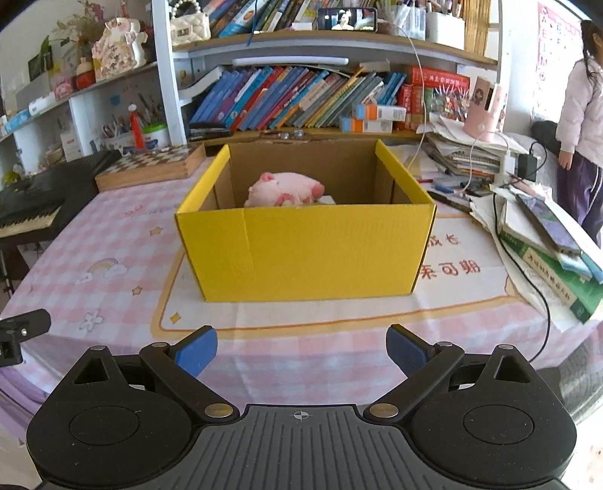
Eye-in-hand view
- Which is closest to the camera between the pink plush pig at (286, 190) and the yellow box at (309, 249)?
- the yellow box
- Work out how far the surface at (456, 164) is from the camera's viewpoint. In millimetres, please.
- 554 mm
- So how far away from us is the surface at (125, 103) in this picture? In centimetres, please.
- 80.6 cm
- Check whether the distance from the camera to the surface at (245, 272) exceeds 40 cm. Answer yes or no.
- no
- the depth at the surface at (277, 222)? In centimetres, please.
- 24.0 cm
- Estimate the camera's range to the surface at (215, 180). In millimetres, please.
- 334 mm
